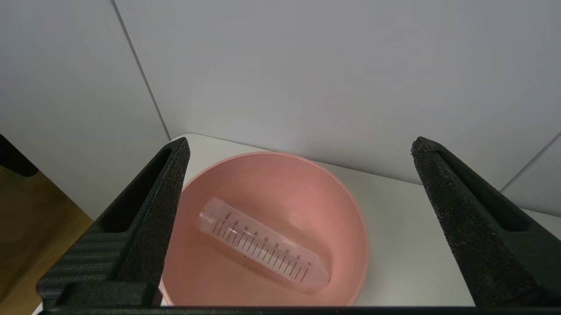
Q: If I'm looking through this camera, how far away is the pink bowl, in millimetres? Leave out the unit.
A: 227
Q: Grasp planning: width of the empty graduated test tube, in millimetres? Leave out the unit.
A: 29
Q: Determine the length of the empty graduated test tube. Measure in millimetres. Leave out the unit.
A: 120
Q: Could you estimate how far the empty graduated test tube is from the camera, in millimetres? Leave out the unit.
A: 233
